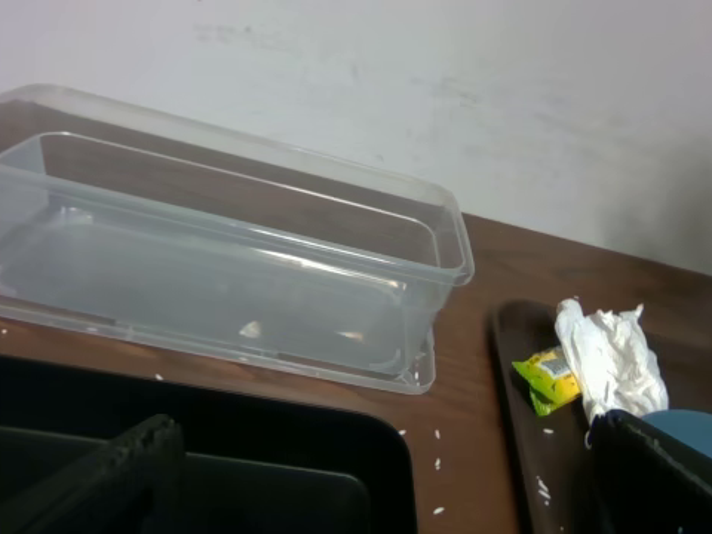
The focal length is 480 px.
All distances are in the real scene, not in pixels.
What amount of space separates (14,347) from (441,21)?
1.577ft

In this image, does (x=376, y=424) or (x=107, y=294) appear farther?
(x=107, y=294)

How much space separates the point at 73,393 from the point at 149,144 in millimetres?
208

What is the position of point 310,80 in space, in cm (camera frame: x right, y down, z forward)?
(-5.1, -21.2, 55.2)

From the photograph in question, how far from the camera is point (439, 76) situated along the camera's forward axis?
541mm

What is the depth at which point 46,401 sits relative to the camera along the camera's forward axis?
0.243 metres

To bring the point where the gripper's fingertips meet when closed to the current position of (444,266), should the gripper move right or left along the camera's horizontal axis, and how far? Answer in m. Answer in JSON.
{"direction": "right", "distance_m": 0.054}

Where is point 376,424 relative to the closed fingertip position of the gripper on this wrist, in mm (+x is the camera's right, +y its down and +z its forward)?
(6, 47, 151)

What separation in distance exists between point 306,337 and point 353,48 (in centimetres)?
35.9

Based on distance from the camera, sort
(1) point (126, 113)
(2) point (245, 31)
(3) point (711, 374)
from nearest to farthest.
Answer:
(1) point (126, 113), (3) point (711, 374), (2) point (245, 31)

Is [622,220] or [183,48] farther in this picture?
[622,220]

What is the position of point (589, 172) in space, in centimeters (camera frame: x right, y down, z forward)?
(29.5, -11.9, 58.9)

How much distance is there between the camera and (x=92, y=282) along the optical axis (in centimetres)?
30.3

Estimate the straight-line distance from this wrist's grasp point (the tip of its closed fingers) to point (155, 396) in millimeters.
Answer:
181

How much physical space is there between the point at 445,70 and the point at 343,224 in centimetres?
25.6

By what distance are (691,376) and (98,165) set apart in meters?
0.545

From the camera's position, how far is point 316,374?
1.060 ft

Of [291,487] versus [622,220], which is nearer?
[291,487]

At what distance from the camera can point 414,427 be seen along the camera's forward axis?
1.010 feet

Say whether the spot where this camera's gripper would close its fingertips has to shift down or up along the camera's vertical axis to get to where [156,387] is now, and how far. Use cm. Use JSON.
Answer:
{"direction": "down", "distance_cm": 2.5}

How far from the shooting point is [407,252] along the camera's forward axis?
403 millimetres

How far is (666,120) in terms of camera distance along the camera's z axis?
55.0 centimetres

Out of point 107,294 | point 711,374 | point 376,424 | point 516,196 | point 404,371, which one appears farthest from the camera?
point 516,196

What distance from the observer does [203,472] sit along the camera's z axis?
25.0 cm

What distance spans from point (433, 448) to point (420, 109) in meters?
0.399

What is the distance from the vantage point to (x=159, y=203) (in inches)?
10.36

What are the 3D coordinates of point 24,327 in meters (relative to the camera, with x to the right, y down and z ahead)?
(-0.203, 0.037, 0.306)
